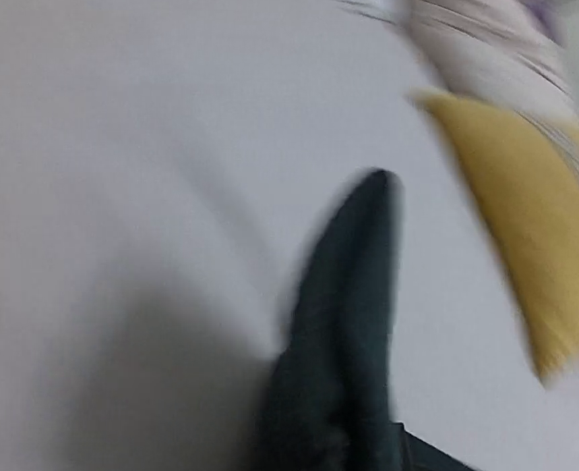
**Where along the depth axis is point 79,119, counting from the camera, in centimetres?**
18.5 cm.

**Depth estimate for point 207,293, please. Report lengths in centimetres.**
18.3 cm.

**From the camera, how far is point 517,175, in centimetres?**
47.6 cm.

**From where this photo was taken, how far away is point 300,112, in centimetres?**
32.0 cm.

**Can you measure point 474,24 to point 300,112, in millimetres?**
641 mm.

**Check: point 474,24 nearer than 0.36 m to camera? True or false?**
False.

